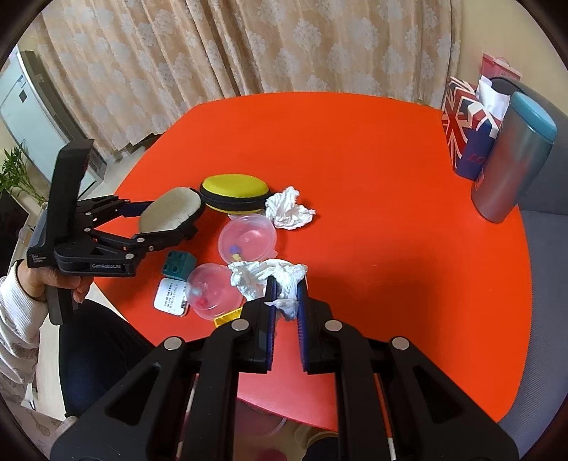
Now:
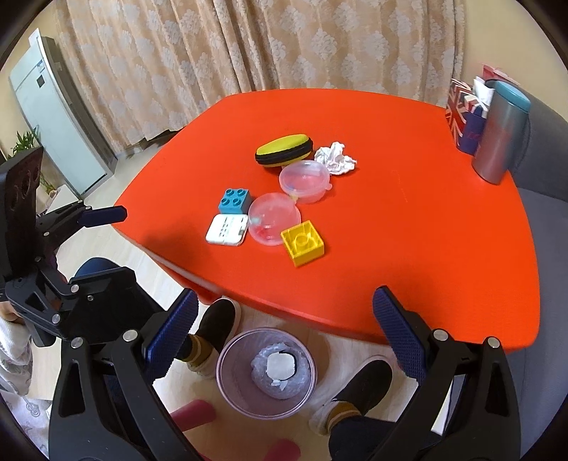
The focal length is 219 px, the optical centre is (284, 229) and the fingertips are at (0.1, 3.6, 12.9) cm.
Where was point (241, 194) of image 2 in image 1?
[181, 260]
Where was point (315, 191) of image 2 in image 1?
[258, 259]
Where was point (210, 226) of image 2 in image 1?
[157, 292]
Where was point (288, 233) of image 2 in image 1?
[222, 319]
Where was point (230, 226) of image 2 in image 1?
[174, 295]
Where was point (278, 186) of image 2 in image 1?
[218, 252]
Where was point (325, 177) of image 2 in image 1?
[270, 239]
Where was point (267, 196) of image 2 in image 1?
[207, 266]
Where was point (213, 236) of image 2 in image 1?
[160, 304]
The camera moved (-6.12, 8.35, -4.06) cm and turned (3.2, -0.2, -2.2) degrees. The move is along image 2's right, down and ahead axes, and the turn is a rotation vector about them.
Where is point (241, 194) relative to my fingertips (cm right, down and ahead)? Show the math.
In image 1: (181, 260)
Lens distortion: small
Without the rotation = (181, 260) rotated by (-3.2, 0.2, 2.2) degrees = (180, 269)
Parallax in y = 269 - 194 = 75 px
Pixels from centre = 269 - 229 = 40 px
Depth = (focal length * move down - pixels from centre * move ahead) / parallax = (219 * 8.35 - 40 * (-4.06)) / 75 = (1828.65 - (-162.4)) / 75 = 1991.05 / 75 = 26.5 cm
Right of the camera = (x - centre x) * depth / focal length = (241 - 284) * 26.5 / 219 = -5.2 cm
Down from the camera = (y - centre y) * depth / focal length = (194 - 229) * 26.5 / 219 = -4.2 cm
Offset = (right, down, depth) - fingertips = (-5.2, -4.2, 26.5) - (0.1, 3.6, 12.9) = (-5.3, -7.8, 13.6) cm
Between the fingers? no
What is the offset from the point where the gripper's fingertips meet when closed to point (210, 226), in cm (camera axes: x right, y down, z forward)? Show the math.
In image 1: (157, 292)
Lens distortion: too large to triangulate
Depth by eye ≈ 25.5 cm
Right of the camera ≈ -8.9 cm
Down from the camera ≈ -0.4 cm
Offset = (right, down, depth) - fingertips = (-8.9, -0.4, 25.5) - (0.1, 3.6, 12.9) = (-9.0, -4.0, 12.6) cm
Between the fingers? no
